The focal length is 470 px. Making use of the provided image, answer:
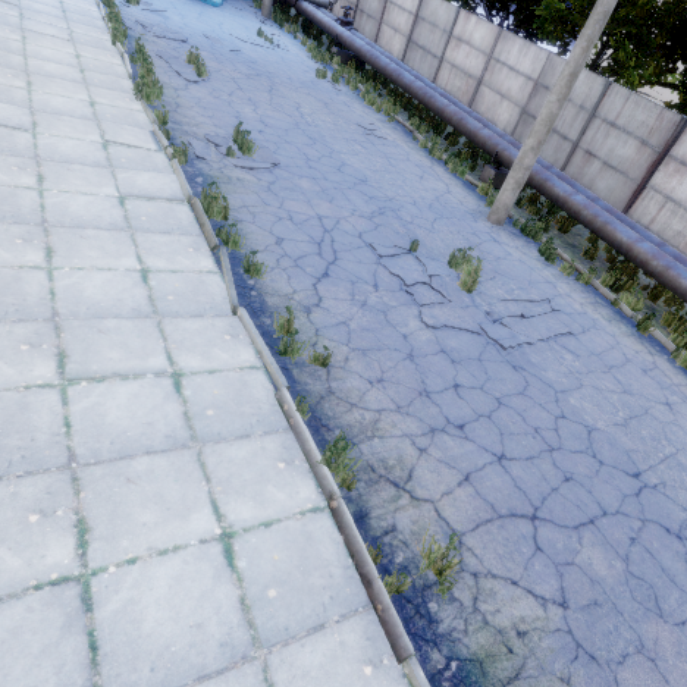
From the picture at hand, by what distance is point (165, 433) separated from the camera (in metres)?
4.68

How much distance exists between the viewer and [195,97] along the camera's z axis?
12.8 m

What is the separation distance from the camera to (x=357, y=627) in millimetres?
3664

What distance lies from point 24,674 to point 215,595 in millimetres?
1182

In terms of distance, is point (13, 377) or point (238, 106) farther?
point (238, 106)

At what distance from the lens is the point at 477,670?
3.61 metres

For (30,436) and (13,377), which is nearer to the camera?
(30,436)

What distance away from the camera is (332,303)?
7308 millimetres

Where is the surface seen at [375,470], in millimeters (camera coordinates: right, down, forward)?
(353, 1390, 4986)

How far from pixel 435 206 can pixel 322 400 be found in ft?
26.9

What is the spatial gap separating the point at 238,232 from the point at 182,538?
544 centimetres

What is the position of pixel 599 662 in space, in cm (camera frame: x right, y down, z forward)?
(236, 295, 389)

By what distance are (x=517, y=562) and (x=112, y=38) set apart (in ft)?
52.0

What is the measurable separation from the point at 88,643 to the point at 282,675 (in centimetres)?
133

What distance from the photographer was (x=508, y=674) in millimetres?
3633

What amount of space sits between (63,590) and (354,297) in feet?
17.6

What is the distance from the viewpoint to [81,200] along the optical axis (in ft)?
24.7

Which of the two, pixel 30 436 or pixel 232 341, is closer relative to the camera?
pixel 30 436

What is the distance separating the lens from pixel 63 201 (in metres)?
7.35

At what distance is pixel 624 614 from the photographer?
434 cm

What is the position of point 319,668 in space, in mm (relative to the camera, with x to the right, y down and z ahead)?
(-180, 2451, 3370)

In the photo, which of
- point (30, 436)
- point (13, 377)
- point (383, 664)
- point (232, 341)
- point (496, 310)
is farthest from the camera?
point (496, 310)

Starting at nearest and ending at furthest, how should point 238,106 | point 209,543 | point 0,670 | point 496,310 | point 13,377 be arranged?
point 0,670, point 209,543, point 13,377, point 496,310, point 238,106
